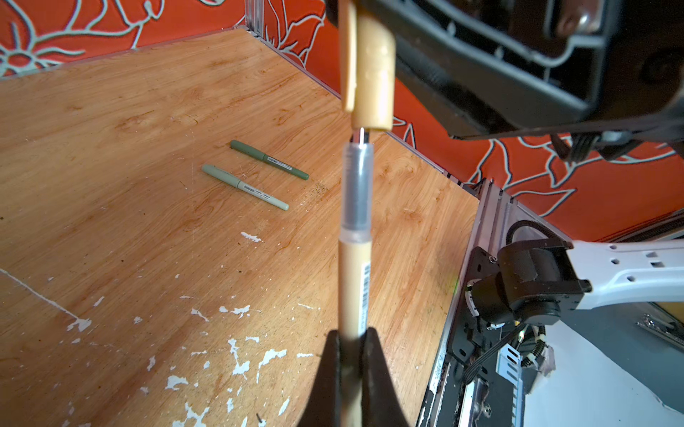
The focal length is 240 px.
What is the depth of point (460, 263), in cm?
42.4
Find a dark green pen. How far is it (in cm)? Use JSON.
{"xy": [236, 144], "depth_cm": 40.0}
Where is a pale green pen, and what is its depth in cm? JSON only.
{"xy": [219, 174], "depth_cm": 35.9}
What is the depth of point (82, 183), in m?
0.305
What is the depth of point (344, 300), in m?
0.082
